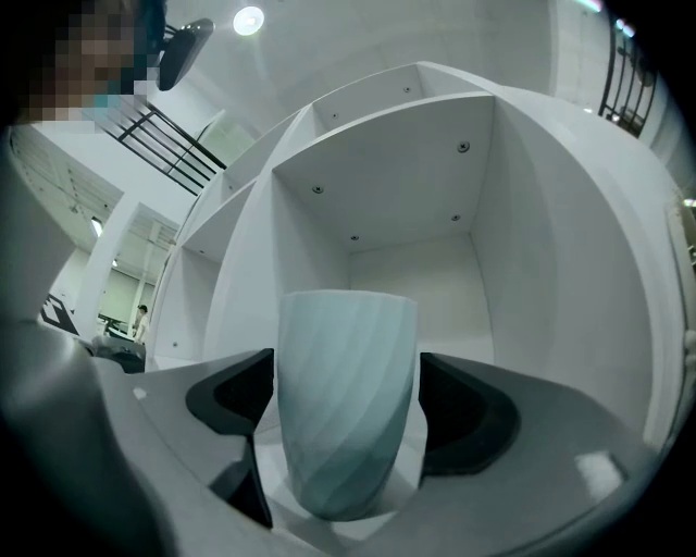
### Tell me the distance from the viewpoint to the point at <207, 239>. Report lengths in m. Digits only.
0.317

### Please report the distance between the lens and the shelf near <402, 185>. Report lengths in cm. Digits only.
19.1

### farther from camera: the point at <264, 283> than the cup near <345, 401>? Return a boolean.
True

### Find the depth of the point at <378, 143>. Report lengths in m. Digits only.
0.142

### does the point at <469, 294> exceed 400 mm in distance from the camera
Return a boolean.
False

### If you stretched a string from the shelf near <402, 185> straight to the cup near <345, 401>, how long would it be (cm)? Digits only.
22.6

